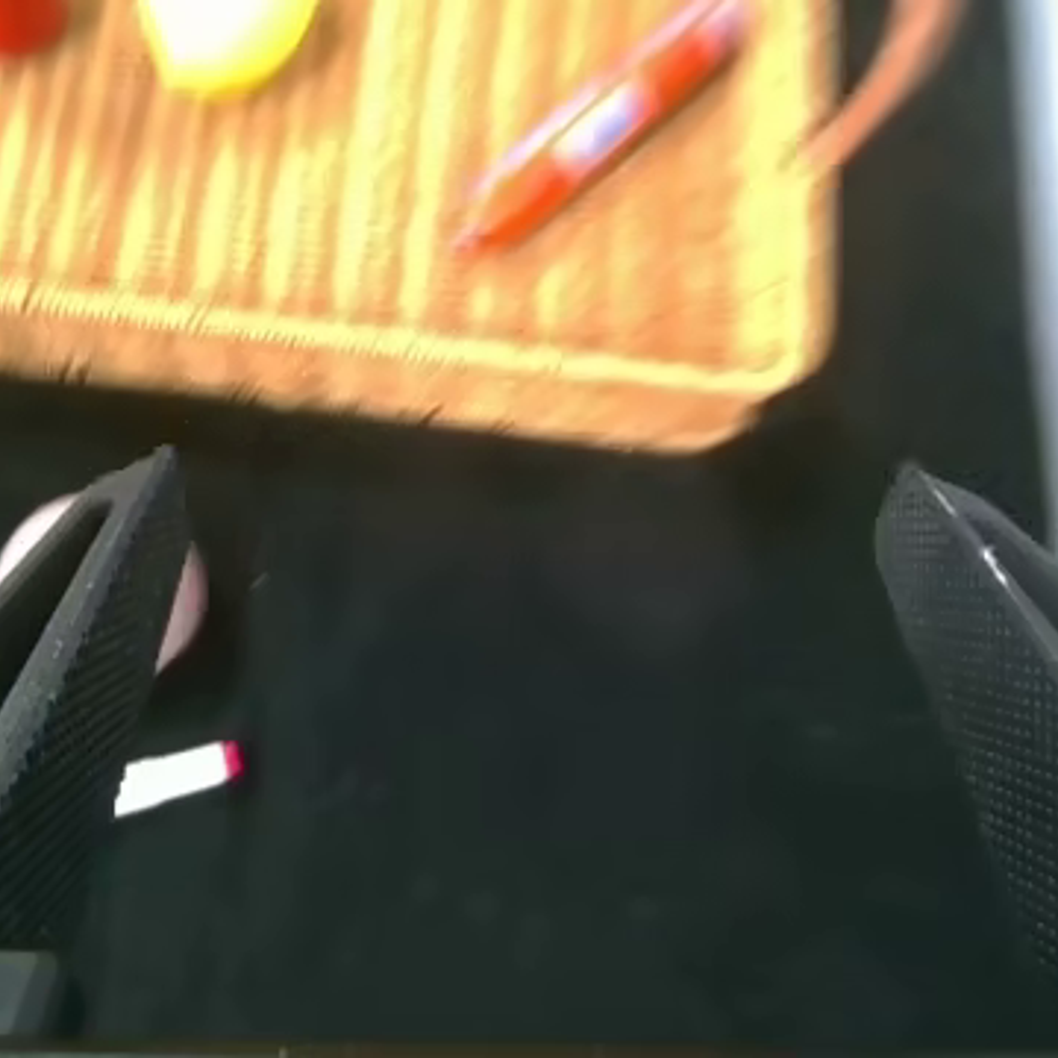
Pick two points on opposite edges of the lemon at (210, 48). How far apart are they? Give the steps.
Physical size ≈ 5.4 cm
Endpoints: (154, 48), (295, 48)
Apparent size = 295 - 154 = 141 px
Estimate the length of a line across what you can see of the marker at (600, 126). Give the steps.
Physical size ≈ 3.1 cm
Endpoints: (576, 97), (625, 155)
Apparent size = √((625 - 576)² + (155 - 97)²) = 76 px
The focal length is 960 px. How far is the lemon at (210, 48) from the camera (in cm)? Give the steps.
Depth = focal length × physical size / apparent size = 960 × 5.4 / 141 = 36.8 cm
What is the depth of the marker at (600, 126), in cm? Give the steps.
Depth = focal length × physical size / apparent size = 960 × 3.1 / 76 = 39.2 cm
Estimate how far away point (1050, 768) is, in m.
0.089
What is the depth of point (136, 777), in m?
0.343
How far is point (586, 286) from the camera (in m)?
0.402
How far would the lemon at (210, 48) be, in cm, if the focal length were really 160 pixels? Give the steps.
Depth = focal length × physical size / apparent size = 160 × 5.4 / 141 = 6.1 cm
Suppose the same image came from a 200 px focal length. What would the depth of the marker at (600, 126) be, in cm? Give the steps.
Depth = focal length × physical size / apparent size = 200 × 3.1 / 76 = 8.2 cm
